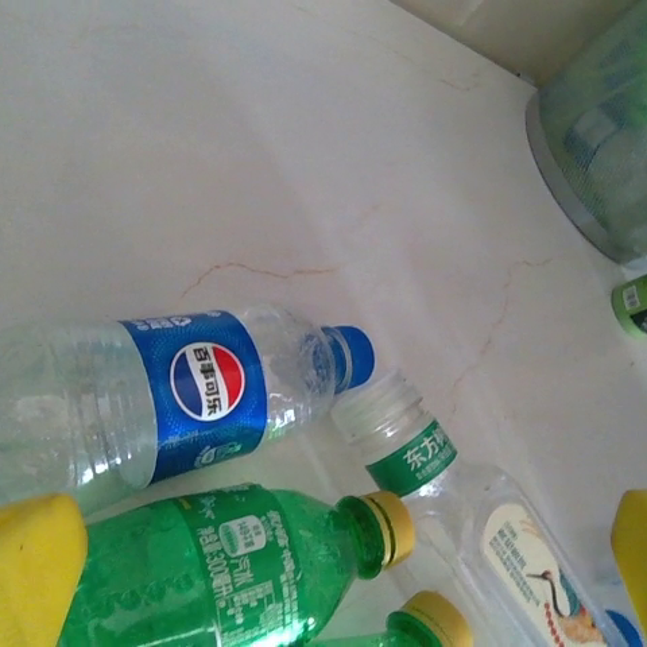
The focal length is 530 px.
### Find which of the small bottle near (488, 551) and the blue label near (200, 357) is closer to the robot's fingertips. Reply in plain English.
Of the small bottle near (488, 551) and the blue label near (200, 357), the one closer to the gripper's fingertips is the blue label.

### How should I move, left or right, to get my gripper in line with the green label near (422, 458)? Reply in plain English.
The green label near (422, 458) is positioned to the gripper's right.

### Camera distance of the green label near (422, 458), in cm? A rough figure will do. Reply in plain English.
The green label near (422, 458) lies at roughly 23 centimeters from the camera.

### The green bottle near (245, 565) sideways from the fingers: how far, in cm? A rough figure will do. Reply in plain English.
Laterally, the green bottle near (245, 565) lies away from the gripper tips by 3 centimeters to the left.

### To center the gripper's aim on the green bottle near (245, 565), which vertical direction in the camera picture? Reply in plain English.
The gripper, to aim squarely at the green bottle near (245, 565), must move in the image down.

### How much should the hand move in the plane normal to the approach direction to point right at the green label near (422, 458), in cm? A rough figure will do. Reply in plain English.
To center the green label near (422, 458) on the tool axis, the gripper moves 3 centimeters to the right and 8 centimeters down.

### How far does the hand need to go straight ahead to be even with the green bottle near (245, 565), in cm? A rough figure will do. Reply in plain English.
To be level with the green bottle near (245, 565), the gripper must still advance 4 centimeters.

